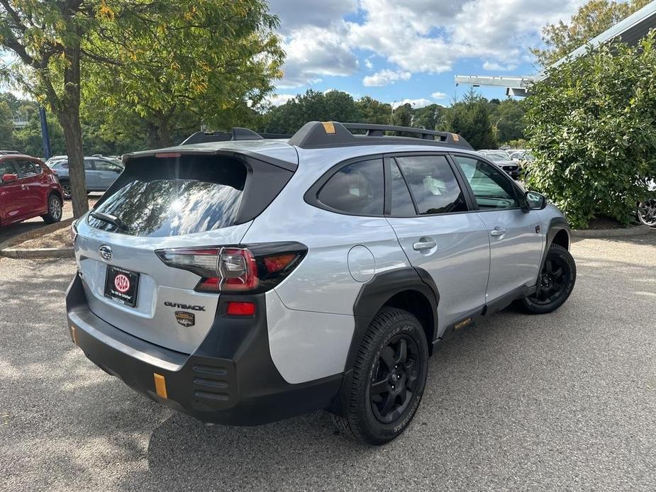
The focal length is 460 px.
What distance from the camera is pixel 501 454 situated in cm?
256

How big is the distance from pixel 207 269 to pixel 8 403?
2.23 meters

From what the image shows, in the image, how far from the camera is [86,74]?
10617mm

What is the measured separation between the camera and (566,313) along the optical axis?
4.80 metres

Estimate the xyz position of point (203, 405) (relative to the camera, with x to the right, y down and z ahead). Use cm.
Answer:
(-56, 72, 207)

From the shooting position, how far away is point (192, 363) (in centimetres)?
204

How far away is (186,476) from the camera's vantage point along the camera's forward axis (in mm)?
2412

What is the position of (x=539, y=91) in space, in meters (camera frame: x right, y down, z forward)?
(4.53, -3.30, 9.83)

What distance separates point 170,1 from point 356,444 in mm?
7182

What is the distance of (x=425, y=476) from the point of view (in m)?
2.41

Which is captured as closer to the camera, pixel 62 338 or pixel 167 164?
pixel 167 164

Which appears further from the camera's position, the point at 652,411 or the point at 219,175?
the point at 652,411

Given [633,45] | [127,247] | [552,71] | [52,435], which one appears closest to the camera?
[127,247]

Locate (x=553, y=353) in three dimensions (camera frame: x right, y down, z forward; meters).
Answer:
(1.90, 0.91, 3.87)

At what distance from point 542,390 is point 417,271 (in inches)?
56.4

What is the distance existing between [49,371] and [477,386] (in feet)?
10.8

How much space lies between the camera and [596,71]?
29.1 feet

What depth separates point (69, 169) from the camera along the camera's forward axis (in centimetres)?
890

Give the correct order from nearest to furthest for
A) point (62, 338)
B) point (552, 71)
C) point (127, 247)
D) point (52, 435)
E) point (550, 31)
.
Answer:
point (127, 247) → point (52, 435) → point (62, 338) → point (552, 71) → point (550, 31)

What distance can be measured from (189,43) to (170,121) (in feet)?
45.6

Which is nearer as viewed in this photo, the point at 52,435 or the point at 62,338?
the point at 52,435

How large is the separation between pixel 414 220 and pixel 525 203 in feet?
5.55

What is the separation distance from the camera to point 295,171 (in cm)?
235
